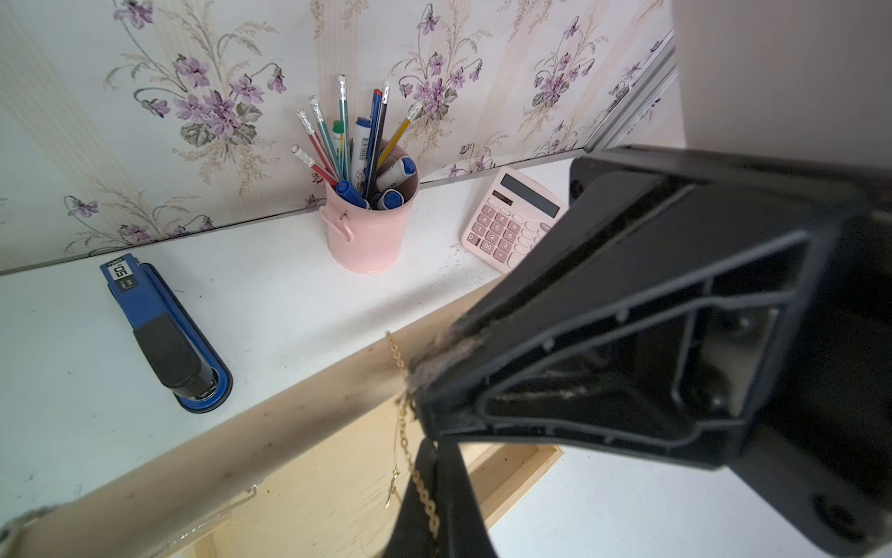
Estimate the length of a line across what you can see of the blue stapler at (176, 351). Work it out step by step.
True span ≈ 15.4 cm
Endpoints: (111, 261), (217, 406)
Span in the image = sqrt((217 - 111)^2 + (406 - 261)^2) = 180 px
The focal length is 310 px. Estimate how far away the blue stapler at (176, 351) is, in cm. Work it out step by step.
Depth = focal length * true span / span in the image = 310 * 15.4 / 180 = 26.5 cm
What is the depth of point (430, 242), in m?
0.43
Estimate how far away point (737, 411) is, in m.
0.07
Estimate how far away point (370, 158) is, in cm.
32.7
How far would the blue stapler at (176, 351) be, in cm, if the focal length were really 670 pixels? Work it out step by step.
Depth = focal length * true span / span in the image = 670 * 15.4 / 180 = 57.3 cm
